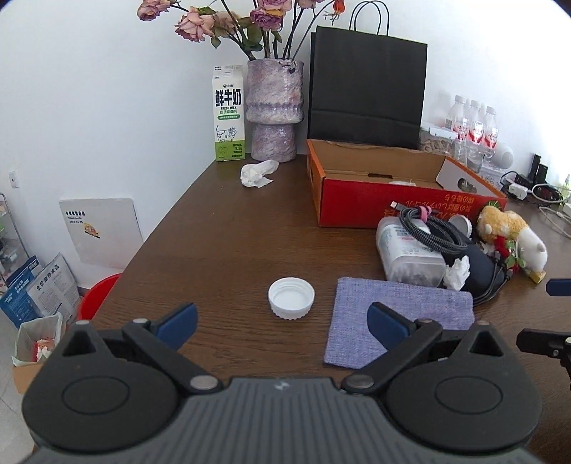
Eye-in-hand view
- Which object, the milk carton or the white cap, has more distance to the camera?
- The milk carton.
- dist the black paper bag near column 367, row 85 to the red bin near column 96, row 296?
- About 111.7 centimetres.
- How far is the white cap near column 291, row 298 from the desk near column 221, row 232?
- About 16.1 centimetres.
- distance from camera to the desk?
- About 35.1 centimetres.
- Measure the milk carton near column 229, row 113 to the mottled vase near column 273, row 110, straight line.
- About 11.1 centimetres.
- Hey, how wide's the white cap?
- About 4.2 centimetres.
